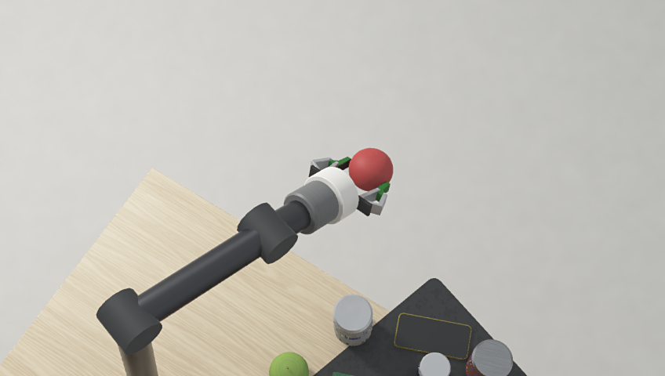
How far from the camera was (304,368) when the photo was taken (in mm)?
1712

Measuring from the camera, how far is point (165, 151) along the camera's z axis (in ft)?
9.089

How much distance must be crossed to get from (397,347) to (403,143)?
3.553ft

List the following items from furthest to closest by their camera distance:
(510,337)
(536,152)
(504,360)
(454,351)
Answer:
(536,152) > (510,337) > (454,351) > (504,360)

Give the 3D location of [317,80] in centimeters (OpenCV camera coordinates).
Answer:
(-4.7, -33.3, 285.1)

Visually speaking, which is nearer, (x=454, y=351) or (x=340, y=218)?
(x=340, y=218)

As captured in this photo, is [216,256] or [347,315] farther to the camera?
[347,315]

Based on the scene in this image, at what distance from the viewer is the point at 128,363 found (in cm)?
135.7

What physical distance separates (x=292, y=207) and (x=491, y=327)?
51.75 inches

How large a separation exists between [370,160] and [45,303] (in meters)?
1.457

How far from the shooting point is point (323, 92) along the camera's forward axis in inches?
111.55

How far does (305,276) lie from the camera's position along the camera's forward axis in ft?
6.031

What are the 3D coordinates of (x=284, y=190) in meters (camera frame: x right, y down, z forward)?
(-0.142, 0.008, 2.713)

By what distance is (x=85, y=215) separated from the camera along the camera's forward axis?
2698 mm

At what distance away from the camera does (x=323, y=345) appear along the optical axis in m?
1.785

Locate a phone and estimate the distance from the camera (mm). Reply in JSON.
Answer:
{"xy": [433, 336], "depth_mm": 1778}

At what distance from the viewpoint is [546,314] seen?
2553 mm

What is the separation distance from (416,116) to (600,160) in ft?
1.826
